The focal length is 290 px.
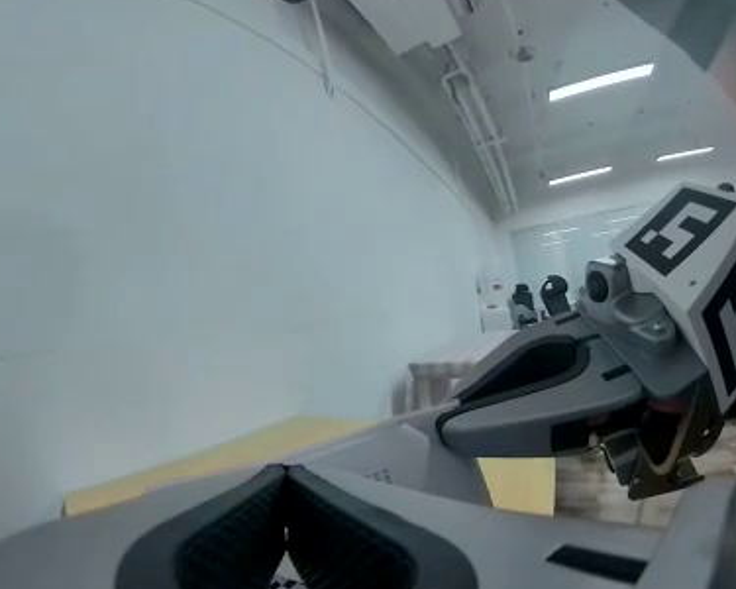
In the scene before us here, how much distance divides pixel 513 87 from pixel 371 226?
3.67m

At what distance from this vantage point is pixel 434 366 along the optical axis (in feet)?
3.86

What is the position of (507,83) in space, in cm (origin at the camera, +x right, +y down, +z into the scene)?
(185.8, -259.5, 336.7)

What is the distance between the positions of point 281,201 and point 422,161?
5.942ft

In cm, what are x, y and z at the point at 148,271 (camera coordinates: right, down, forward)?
(-42.6, -5.3, 47.9)

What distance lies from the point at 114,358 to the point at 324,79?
1.47 m

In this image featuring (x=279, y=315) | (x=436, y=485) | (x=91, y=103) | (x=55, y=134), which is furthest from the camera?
(x=279, y=315)

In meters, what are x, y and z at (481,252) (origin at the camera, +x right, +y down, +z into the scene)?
(1.485, -0.549, 3.947)

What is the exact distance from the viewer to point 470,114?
2.75 metres

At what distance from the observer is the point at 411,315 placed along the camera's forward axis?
5.084 ft

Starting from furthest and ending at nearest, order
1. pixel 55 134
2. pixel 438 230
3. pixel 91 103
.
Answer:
pixel 438 230 → pixel 91 103 → pixel 55 134

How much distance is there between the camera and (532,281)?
5877mm

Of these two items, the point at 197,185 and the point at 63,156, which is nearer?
the point at 63,156

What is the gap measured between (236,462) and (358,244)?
3.055 ft

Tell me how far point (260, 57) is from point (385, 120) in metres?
1.06

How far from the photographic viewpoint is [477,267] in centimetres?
351.4

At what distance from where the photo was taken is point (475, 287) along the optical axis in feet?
10.55

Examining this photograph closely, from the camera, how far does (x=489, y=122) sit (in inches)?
115.34

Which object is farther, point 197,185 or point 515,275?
point 515,275

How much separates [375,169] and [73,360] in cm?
149.5

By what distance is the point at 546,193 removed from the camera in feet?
18.79

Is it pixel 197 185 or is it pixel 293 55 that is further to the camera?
pixel 293 55

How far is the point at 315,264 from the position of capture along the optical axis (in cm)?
94.6
